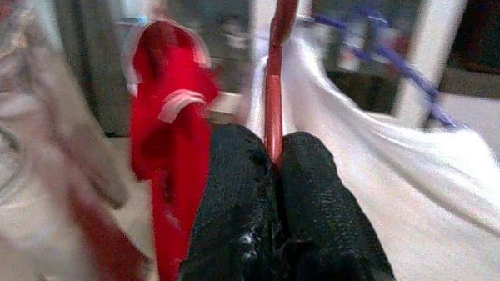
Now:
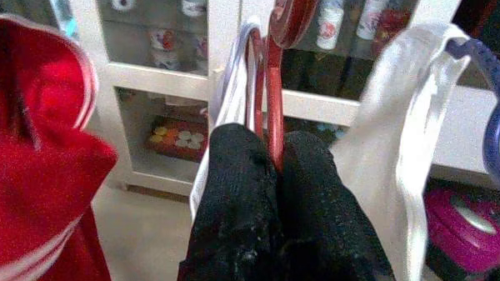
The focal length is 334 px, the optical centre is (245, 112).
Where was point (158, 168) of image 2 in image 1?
hidden
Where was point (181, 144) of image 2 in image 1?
hidden
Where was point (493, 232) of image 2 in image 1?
out of view
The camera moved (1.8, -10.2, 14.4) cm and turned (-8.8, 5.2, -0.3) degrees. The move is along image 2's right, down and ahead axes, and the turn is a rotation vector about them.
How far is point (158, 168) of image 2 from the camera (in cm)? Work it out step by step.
In image 1: hidden, so can't triangulate
Depth by eye ≈ 100.4 cm
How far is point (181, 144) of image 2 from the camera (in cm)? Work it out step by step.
In image 1: hidden, so can't triangulate
Depth by eye ≈ 102.6 cm
